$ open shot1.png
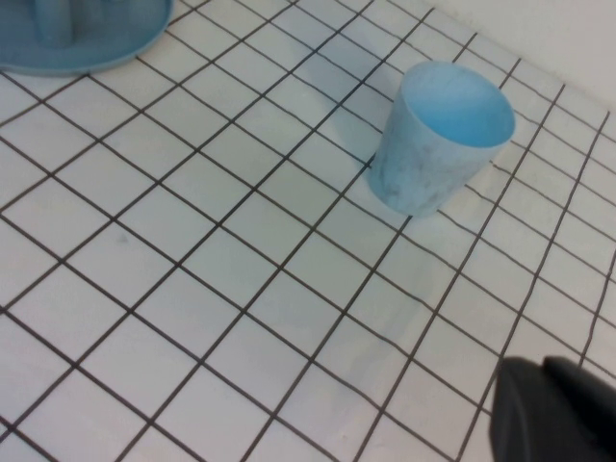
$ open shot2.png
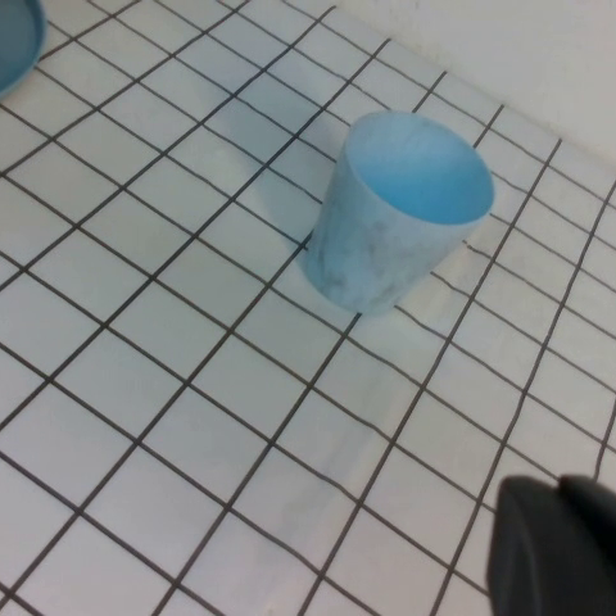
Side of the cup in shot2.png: right.
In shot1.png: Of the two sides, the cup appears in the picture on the right.
